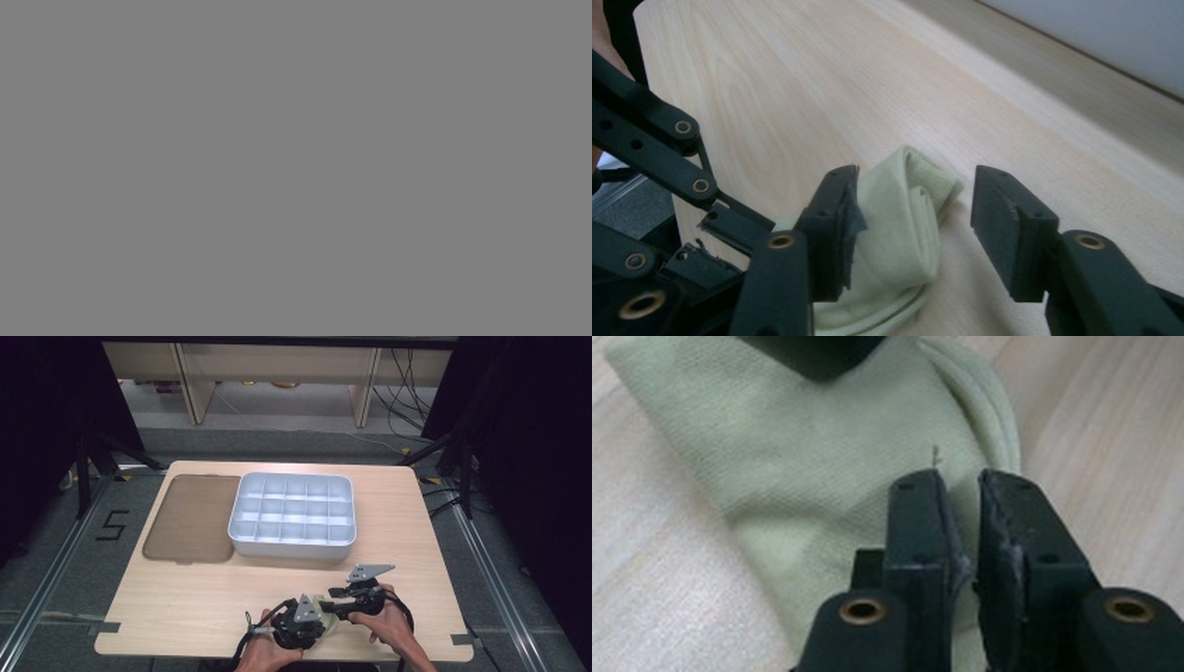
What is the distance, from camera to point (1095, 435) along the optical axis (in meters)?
0.148

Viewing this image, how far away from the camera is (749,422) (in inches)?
3.82

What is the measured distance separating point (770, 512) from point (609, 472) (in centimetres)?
5.5

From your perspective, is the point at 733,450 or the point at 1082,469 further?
the point at 1082,469

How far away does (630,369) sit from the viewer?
0.093 m

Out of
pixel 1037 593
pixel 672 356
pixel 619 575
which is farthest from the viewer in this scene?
pixel 619 575

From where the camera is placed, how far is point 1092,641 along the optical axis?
6.4 cm

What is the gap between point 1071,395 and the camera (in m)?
0.152

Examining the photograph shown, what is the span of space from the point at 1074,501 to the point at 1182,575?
0.100 ft

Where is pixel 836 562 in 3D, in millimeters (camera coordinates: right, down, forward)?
(-9, 10, 102)

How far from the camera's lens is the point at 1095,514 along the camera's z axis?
0.454 feet

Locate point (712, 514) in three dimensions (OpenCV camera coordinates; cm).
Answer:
(-3.9, 0.2, 13.2)

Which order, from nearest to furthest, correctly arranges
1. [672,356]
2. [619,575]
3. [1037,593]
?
[1037,593] → [672,356] → [619,575]

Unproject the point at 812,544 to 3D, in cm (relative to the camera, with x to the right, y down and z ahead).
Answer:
(-1.3, 0.7, 10.1)

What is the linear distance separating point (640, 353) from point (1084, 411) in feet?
0.357

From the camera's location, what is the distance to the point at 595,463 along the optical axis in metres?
0.134

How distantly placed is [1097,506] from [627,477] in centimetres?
11.2

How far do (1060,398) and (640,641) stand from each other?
0.116 metres

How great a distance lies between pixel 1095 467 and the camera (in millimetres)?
144

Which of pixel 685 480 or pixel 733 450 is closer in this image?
pixel 733 450

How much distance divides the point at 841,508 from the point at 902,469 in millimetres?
13

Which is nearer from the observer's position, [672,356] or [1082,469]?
[672,356]

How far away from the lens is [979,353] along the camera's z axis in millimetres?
152
